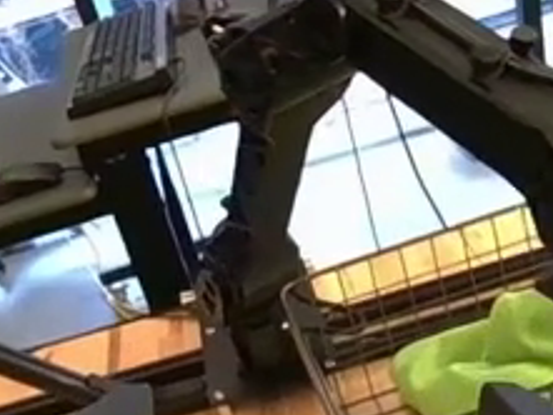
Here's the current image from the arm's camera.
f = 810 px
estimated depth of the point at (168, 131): 112.4 cm.
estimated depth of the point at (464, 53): 38.2 cm.
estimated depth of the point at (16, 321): 267.7 cm.
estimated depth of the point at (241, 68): 48.2 cm.
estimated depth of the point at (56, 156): 125.4 cm.
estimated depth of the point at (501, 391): 10.1 cm.
